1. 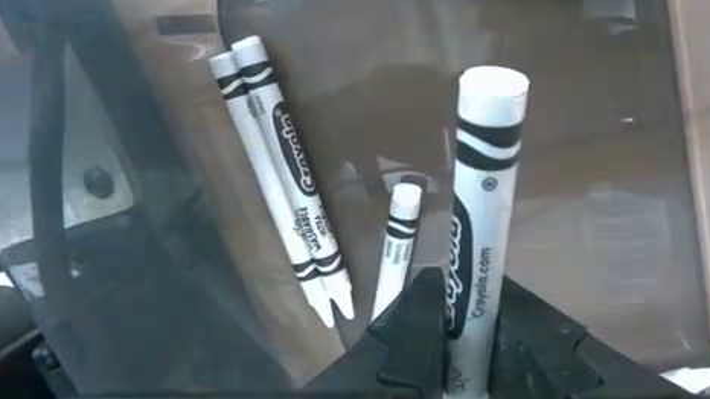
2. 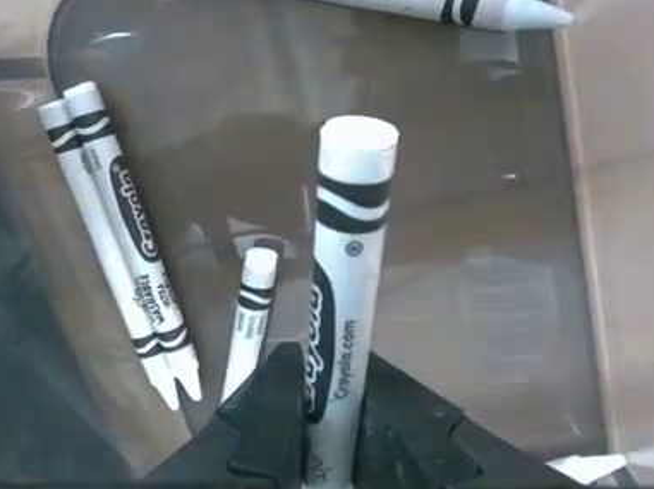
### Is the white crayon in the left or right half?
left

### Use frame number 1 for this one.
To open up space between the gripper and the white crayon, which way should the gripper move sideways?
right

